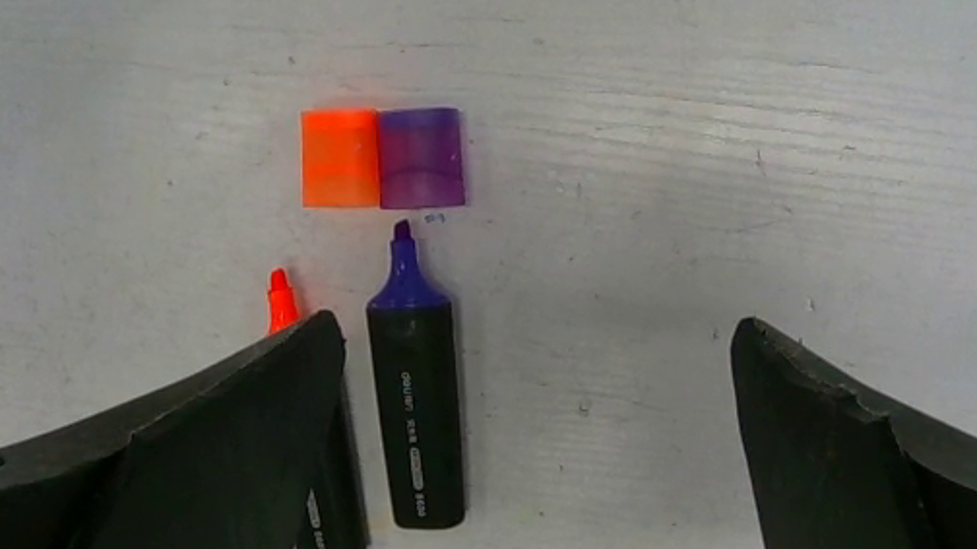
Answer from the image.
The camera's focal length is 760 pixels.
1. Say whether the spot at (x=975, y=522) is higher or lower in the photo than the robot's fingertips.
lower
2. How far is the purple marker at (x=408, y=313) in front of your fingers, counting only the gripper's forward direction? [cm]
5.1 centimetres
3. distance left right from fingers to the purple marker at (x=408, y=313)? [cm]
4.3 centimetres to the left
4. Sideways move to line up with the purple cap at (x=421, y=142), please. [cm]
3.8 centimetres to the left
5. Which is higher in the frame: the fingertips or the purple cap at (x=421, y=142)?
the purple cap at (x=421, y=142)
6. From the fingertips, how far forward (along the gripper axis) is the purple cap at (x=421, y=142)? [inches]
3.5 inches
